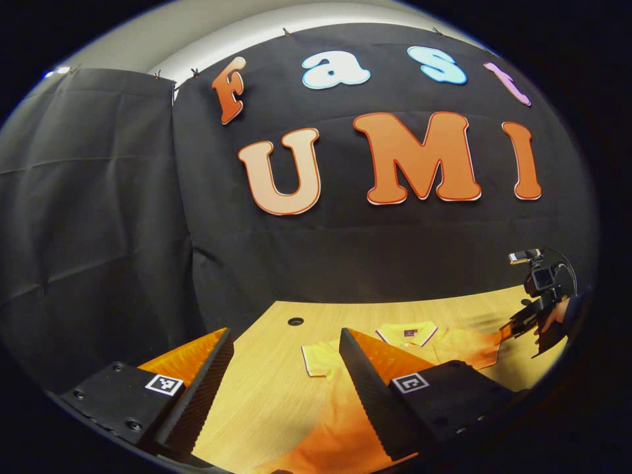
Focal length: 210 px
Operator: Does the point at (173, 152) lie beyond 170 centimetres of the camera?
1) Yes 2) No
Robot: 2
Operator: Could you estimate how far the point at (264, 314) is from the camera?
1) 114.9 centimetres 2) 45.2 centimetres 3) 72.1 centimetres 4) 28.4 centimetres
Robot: 3
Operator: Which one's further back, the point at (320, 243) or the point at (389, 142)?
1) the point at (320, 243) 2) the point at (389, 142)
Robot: 1
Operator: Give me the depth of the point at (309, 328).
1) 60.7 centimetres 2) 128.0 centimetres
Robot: 1
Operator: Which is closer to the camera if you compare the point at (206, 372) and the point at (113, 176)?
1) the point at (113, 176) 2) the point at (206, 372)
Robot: 2
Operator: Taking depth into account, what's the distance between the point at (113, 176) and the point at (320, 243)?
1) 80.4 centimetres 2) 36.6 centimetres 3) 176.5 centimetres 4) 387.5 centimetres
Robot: 1
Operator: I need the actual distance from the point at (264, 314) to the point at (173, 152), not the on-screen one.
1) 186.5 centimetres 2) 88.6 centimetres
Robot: 2
